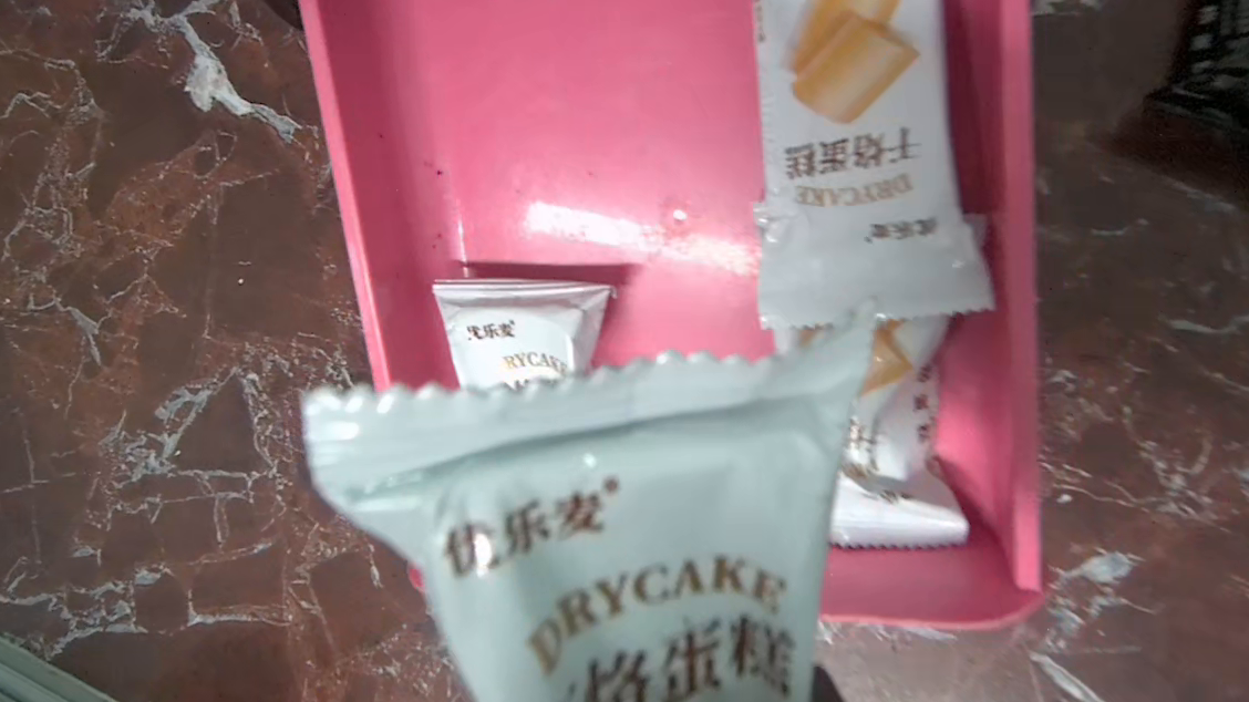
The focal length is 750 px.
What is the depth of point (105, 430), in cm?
33.1
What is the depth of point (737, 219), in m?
0.209
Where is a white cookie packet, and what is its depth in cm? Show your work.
Location: (525, 329)
Endpoints: (446, 333), (598, 333)
Size in the image = 598 - 446 = 152 px
Real size ~ 4.5 cm
Distance from the camera = focal length * real size / size in the image = 750 * 4.5 / 152 = 22.2 cm
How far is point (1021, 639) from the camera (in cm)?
23.0
